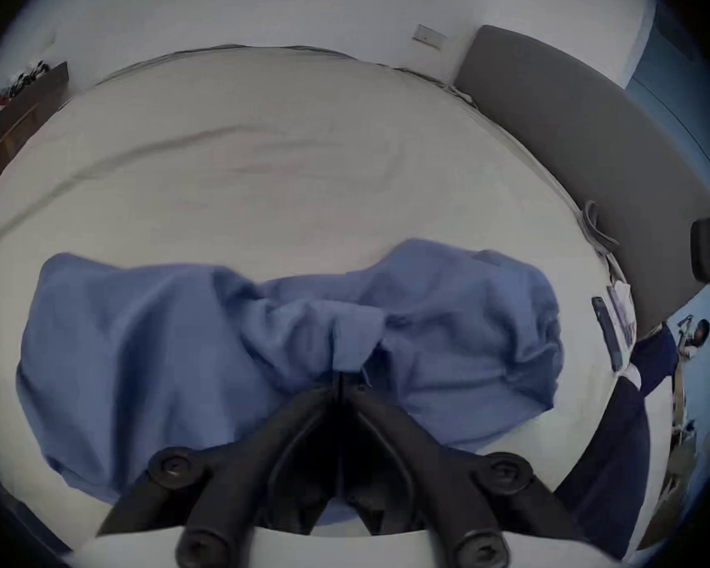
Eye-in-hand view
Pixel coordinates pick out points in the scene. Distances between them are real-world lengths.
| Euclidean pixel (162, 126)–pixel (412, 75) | 1200 mm. |
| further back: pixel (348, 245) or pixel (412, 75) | Pixel (412, 75). |
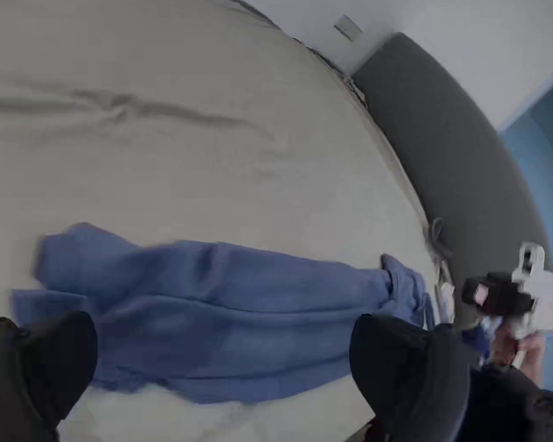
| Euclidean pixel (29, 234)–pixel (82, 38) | 305 mm. |
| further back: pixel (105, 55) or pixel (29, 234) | Pixel (105, 55). |
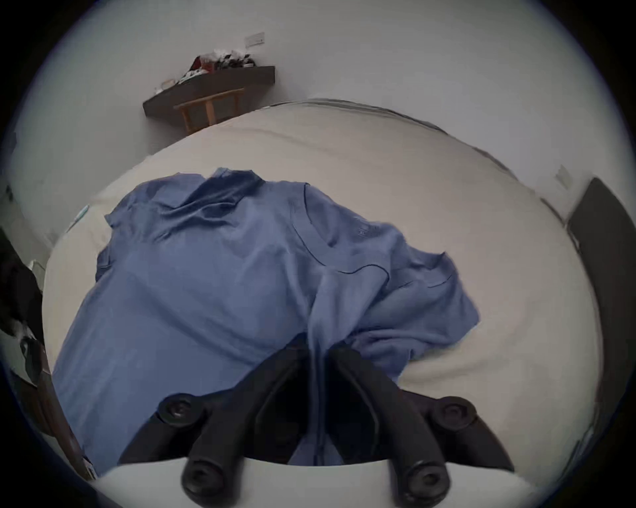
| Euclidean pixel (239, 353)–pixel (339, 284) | 89 mm. |
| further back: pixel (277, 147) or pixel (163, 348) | Pixel (277, 147). |
